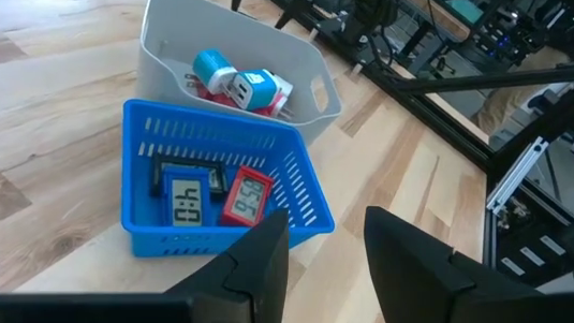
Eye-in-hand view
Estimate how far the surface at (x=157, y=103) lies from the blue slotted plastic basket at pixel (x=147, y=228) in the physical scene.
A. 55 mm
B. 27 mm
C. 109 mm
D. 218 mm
C.
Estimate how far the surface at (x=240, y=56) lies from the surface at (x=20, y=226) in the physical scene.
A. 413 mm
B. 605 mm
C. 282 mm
C.
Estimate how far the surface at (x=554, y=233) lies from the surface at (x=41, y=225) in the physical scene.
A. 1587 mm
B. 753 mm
B.
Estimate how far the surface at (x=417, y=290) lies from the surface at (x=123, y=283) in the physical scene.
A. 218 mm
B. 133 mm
A.
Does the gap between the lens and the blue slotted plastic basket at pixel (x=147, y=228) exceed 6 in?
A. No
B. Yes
B.
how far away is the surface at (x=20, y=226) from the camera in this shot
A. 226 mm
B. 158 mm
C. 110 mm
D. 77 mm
A.
